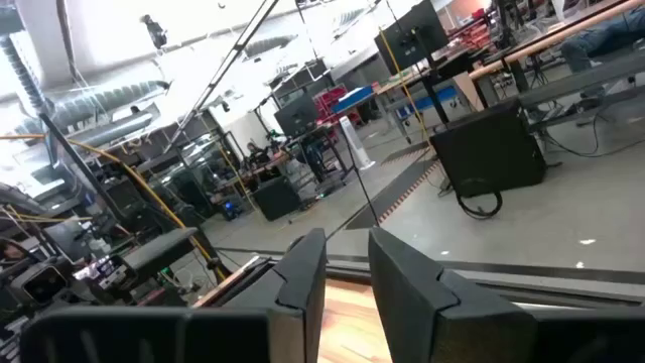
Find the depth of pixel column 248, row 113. Pixel column 248, row 113 sits about 536.4 cm away.
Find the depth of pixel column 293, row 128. Pixel column 293, row 128 sits about 457.7 cm away.
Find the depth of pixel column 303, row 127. Pixel column 303, row 127 sits about 454.5 cm away.
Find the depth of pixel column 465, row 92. Pixel column 465, row 92 sits about 325.5 cm away.
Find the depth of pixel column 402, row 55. Pixel column 402, row 55 sits about 271.4 cm away.
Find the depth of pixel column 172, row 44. Pixel column 172, row 44 sits about 451.7 cm away.
